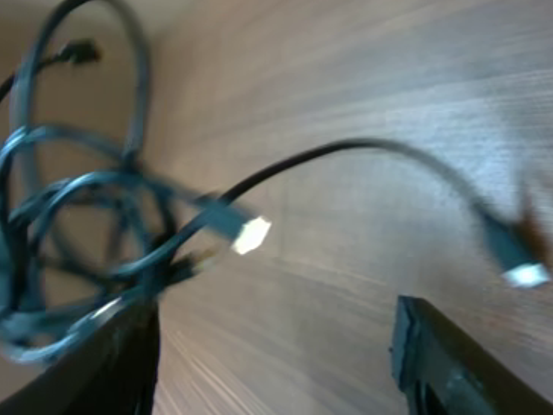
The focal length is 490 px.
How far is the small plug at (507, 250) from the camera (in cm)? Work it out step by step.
True size ≈ 5.5 cm
Endpoints: (474, 208), (536, 286)
Size in the image = √((536 - 474)² + (286 - 208)²) = 100 px
Depth = focal length · true size / size in the image = 490 · 5.5 / 100 = 26.9 cm
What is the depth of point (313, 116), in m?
0.469
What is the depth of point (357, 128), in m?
0.409
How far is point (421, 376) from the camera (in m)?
0.082
